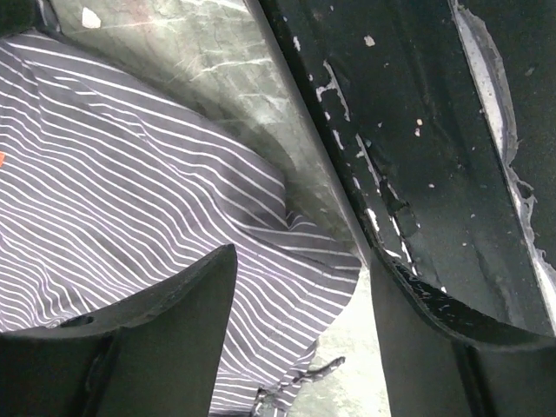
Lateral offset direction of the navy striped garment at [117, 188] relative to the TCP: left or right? I'd say left.
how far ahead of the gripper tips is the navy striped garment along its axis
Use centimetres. The navy striped garment: 5.6cm.
